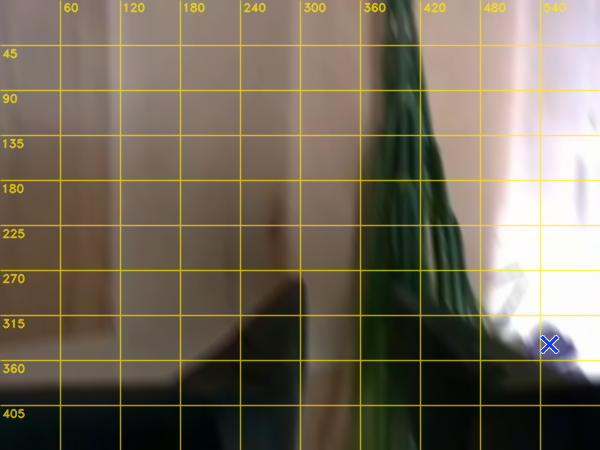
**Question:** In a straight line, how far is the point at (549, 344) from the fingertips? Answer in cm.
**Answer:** ~11.5 centimetres

